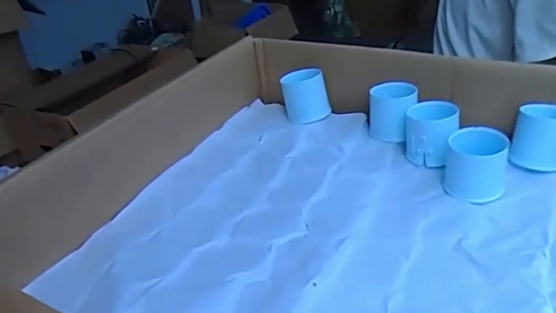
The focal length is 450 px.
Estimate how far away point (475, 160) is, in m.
0.408
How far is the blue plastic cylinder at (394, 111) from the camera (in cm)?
51.6
